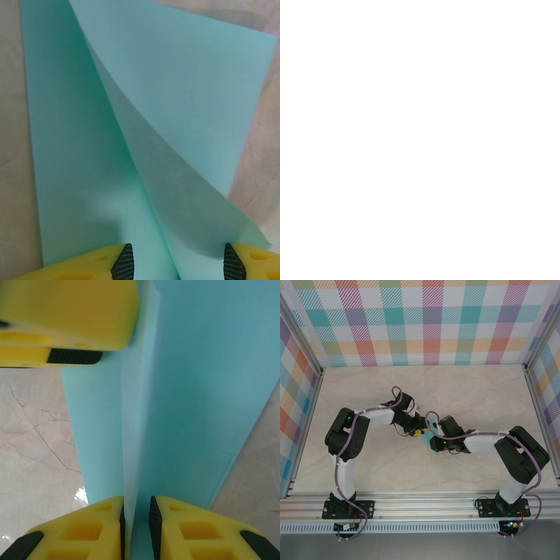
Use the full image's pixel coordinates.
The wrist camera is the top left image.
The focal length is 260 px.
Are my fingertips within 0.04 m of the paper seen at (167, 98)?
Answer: no
